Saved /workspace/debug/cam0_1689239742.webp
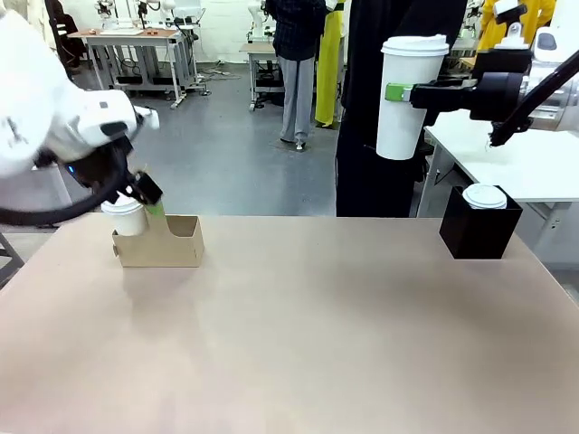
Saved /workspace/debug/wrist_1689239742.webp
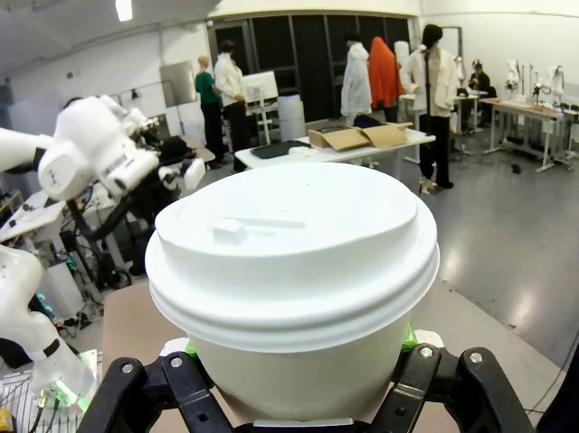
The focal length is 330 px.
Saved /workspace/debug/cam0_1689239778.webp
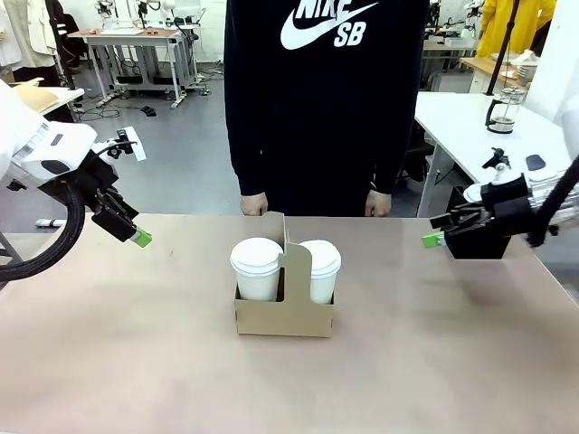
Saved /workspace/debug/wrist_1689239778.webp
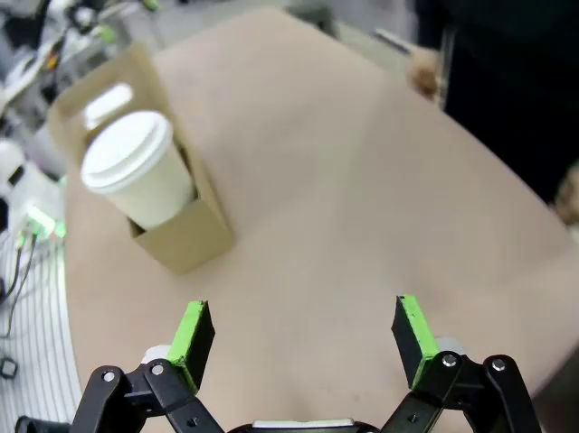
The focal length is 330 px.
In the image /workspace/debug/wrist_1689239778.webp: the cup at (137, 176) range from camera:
0.25 metres
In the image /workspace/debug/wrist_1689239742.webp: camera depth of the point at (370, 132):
1.83 metres
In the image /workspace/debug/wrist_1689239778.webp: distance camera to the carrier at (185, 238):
0.33 metres
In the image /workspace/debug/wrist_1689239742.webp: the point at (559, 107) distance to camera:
3.41 metres
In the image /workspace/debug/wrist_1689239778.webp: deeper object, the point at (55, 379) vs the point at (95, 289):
The point at (55, 379)
